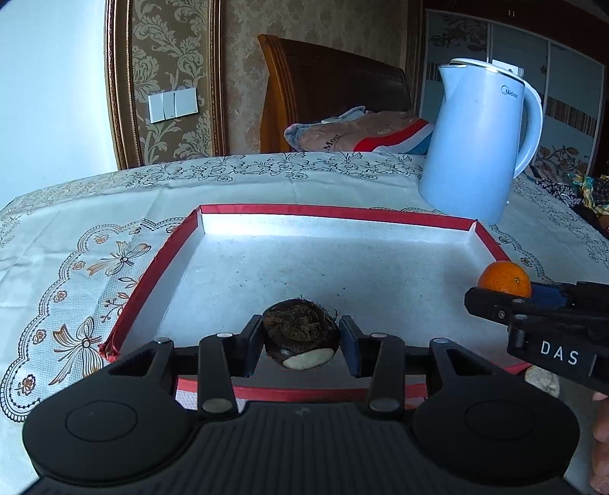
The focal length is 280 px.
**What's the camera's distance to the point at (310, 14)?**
Around 106.5 centimetres.

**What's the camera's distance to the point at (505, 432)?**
Around 4.1 centimetres.

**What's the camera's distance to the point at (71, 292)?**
Around 21.6 centimetres.

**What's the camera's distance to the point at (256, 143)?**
Around 117.0 centimetres.

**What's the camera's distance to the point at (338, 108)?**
Around 133.9 centimetres.

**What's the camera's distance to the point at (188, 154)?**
Around 87.7 centimetres.

